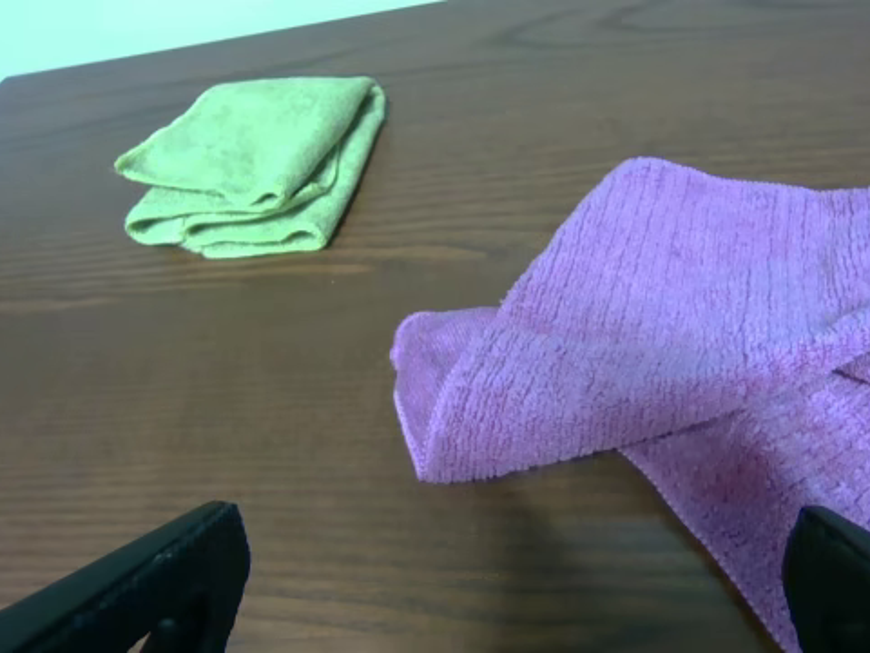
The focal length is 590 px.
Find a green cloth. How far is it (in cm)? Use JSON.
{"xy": [249, 165], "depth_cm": 35.7}
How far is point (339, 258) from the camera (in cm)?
32.9
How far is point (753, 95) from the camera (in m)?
0.365
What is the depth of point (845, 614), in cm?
7.9
